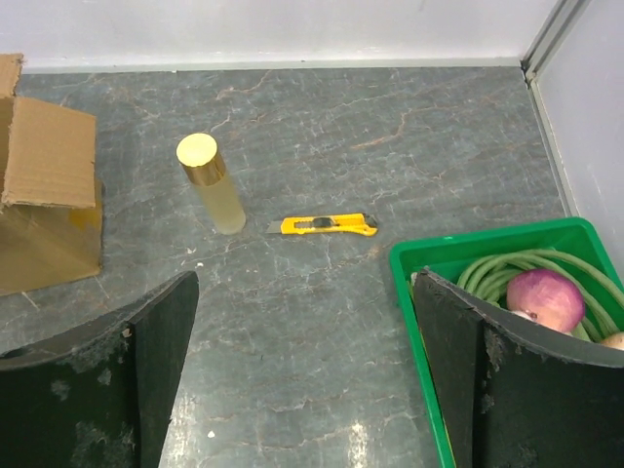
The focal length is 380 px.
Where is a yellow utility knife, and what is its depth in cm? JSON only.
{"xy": [358, 223], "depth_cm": 51.4}
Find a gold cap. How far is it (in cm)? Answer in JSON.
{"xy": [198, 153], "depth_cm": 37.6}
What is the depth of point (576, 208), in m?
0.53
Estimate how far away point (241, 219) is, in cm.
50.7
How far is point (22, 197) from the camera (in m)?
0.34
